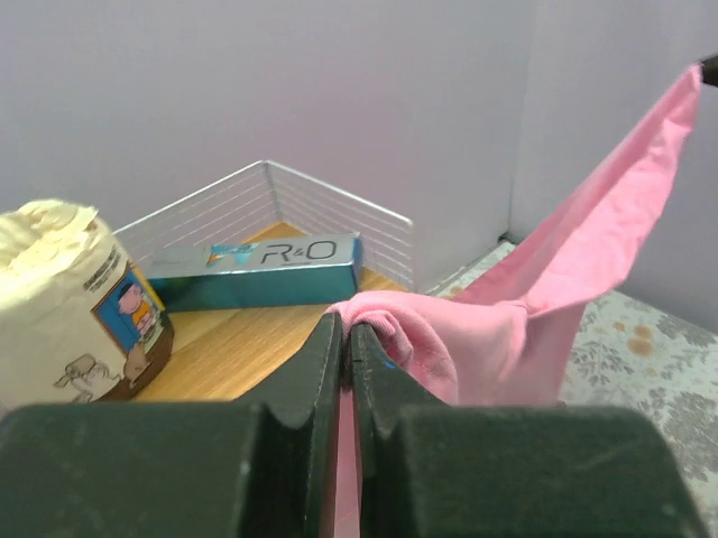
Give me the difference in range between the point at (552, 163) and the point at (390, 396), the first being farther. Estimated 32.4 in.
Tell me the distance from the camera to the point at (695, 377). It's about 28.3 in away.
Estimate depth: the point at (588, 39). Approximately 29.2 in.
How far is the point at (174, 244) located from the point at (552, 163)? The distance is about 31.0 in.
